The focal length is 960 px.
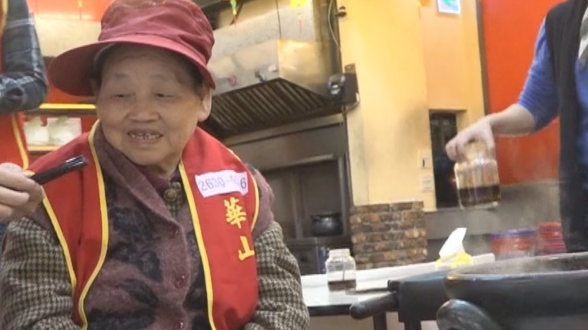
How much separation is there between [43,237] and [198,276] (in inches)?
13.4

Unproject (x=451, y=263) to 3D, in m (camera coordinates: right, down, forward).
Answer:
(0.55, 0.34, 3.33)

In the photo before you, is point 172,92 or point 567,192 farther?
point 567,192

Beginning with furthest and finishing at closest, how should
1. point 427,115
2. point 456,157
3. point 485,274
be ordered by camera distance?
point 427,115 > point 456,157 > point 485,274

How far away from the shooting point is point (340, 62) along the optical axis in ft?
26.9

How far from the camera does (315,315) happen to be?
2925 millimetres

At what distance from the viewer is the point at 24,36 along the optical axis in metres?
3.12

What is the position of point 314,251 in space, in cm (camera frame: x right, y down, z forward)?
(17, 74, 814)

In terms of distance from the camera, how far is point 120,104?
203 centimetres

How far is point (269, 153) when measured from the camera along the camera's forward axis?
9.00 m

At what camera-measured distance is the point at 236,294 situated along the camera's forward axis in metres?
2.09

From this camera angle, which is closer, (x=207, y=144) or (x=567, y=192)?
(x=207, y=144)

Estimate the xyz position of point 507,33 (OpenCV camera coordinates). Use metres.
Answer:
(1.94, -1.19, 8.92)

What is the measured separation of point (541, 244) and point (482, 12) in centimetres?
410

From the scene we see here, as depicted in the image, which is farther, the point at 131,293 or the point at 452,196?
the point at 452,196

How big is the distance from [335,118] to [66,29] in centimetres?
257

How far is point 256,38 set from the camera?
8.78 m

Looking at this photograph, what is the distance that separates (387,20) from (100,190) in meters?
6.59

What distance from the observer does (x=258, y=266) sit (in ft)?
7.30

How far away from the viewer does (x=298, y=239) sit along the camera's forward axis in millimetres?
8492

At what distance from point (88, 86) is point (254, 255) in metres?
0.53

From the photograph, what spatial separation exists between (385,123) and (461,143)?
5.10 meters

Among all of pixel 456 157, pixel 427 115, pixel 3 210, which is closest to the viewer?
pixel 3 210
